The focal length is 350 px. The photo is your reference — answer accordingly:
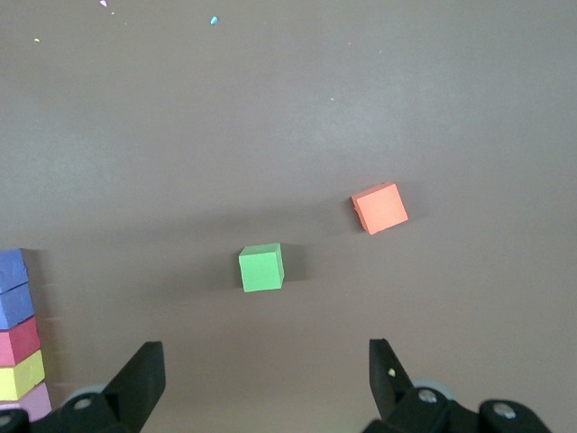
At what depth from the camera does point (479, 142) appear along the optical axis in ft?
1.813

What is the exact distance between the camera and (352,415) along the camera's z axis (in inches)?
25.09

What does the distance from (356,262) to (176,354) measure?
367 mm

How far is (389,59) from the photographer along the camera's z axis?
53.9cm

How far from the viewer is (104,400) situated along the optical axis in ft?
0.346

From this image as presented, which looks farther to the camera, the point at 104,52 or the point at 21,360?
the point at 21,360

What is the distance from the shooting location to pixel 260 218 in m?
0.589

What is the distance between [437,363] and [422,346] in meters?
0.042

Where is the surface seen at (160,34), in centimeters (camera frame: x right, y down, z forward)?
(-20.7, -29.1, 54.9)

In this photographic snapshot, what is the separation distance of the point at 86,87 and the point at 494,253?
2.394 feet

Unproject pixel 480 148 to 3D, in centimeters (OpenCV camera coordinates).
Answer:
(30.4, -11.1, 55.4)

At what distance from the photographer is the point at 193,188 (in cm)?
58.5

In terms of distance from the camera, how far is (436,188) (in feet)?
1.860

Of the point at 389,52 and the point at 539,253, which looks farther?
the point at 539,253

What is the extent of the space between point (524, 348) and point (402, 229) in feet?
1.002

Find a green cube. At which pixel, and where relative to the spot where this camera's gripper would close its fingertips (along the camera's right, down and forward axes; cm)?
(261, 268), offset (-3.4, 1.9, 37.9)

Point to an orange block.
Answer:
[380, 207]

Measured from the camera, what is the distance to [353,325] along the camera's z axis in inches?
24.05
